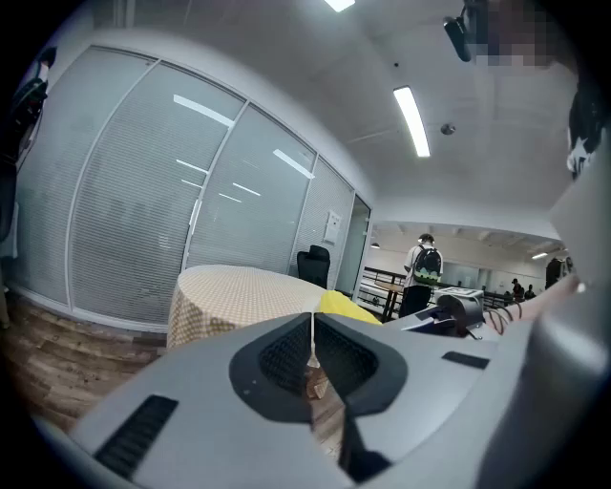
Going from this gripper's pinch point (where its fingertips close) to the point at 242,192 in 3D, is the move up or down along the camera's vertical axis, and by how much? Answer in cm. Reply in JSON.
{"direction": "up", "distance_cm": 53.4}

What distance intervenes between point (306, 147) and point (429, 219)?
2587 mm

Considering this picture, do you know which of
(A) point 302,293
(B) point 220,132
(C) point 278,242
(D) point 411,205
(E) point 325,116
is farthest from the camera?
(D) point 411,205

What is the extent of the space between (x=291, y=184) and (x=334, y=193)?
2.686 feet

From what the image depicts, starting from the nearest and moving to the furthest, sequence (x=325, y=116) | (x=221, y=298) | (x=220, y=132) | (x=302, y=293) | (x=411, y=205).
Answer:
(x=221, y=298)
(x=302, y=293)
(x=220, y=132)
(x=325, y=116)
(x=411, y=205)

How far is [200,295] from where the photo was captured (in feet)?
1.55

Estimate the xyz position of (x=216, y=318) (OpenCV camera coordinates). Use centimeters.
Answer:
(-28.6, 23.4, 38.1)

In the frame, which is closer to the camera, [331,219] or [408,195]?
[331,219]

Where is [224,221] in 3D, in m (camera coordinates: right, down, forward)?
(-0.724, -0.205, 1.162)

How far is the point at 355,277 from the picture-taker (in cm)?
311.2

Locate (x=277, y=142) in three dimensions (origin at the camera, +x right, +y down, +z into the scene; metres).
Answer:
(-0.327, -1.115, 1.376)

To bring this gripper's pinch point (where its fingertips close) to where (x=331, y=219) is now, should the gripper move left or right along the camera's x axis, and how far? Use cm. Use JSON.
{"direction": "right", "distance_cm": 36.2}

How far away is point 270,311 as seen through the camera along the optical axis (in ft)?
1.75

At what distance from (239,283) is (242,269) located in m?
0.36

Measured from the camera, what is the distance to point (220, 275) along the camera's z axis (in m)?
0.80

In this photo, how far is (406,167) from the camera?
2.68m

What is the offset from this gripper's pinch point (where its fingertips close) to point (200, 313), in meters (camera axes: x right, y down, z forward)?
(-0.364, 0.178, 0.278)

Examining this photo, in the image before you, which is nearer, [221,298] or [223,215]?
[221,298]

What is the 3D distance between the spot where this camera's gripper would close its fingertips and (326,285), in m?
1.74

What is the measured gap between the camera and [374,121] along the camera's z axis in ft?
6.32

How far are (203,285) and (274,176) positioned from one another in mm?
1251

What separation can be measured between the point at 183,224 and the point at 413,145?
363.4 cm

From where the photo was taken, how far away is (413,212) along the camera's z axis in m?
2.54

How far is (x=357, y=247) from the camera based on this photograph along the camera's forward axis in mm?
3001

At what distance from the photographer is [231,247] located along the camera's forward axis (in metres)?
1.24

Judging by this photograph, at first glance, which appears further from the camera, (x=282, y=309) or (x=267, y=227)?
(x=267, y=227)

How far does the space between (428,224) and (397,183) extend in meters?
1.14
